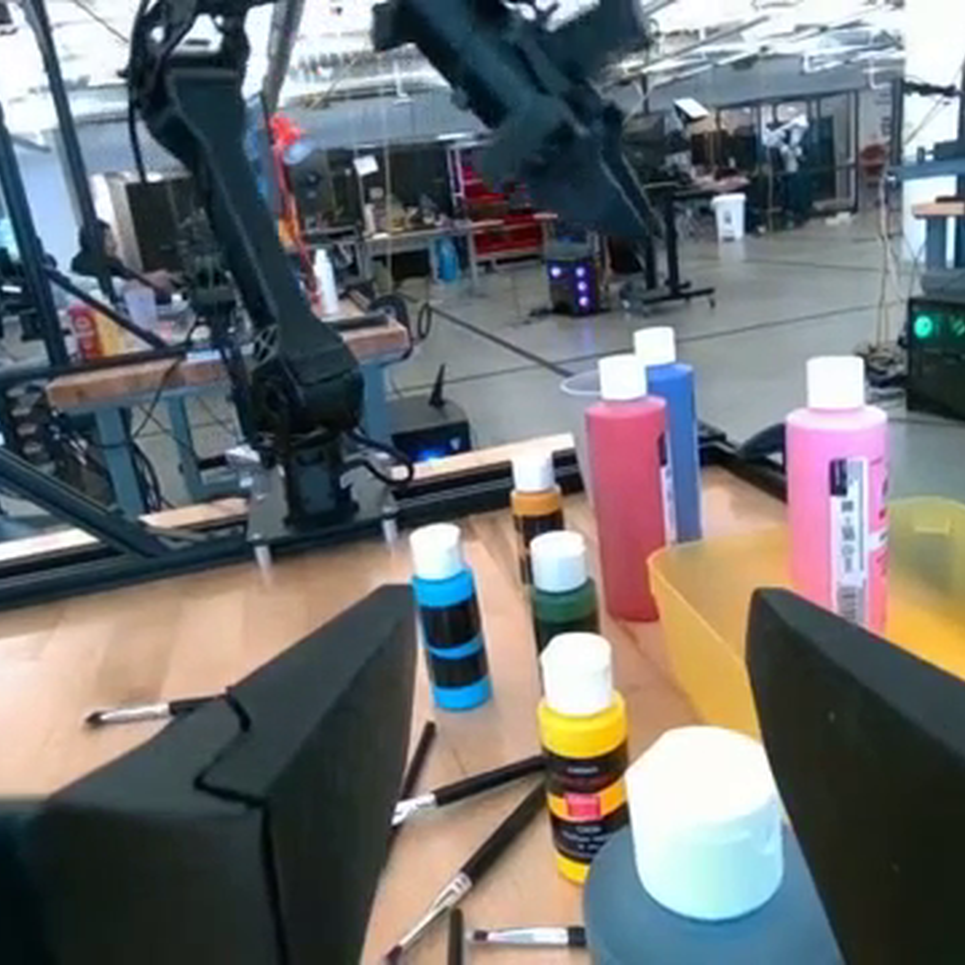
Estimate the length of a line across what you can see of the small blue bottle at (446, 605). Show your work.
Physical size ≈ 10.5 cm
Edge pixels: (432, 525), (465, 710)
Apparent size = √((465 − 432)² + (710 − 525)²) = 188 px
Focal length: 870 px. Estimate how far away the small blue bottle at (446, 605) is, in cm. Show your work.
Depth = focal length × physical size / apparent size = 870 × 10.5 / 188 = 48.6 cm
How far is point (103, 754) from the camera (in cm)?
47.9
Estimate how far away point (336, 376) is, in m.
0.71
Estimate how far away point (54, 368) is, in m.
1.94
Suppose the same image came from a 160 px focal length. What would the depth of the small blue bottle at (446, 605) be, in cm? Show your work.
Depth = focal length × physical size / apparent size = 160 × 10.5 / 188 = 8.9 cm
